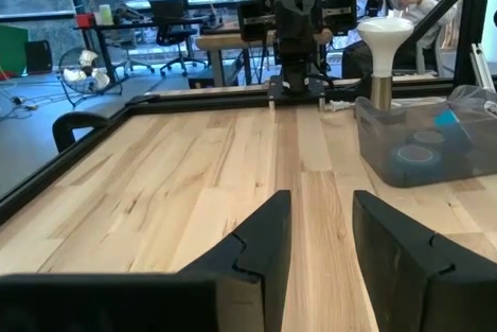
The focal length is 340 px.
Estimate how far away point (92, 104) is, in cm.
371.5
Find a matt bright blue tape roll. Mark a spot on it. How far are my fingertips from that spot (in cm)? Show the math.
Where the fingertips would meet: at (324, 204), depth ~ 11.0 cm
Matt bright blue tape roll: at (413, 161), depth ~ 41.3 cm
Ahead = object depth - fingertip depth = 41.3 - 11.0 = 30.3 cm
Right of the fingertips ~ 13.6 cm
Down from the fingertips ~ 0.2 cm
Straight-line distance = sqrt(ahead**2 + right**2 + down**2) = sqrt(30.3**2 + 13.6**2 + 0.2**2) = 33.2 cm
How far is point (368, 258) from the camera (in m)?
0.090
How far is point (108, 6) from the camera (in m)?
3.779
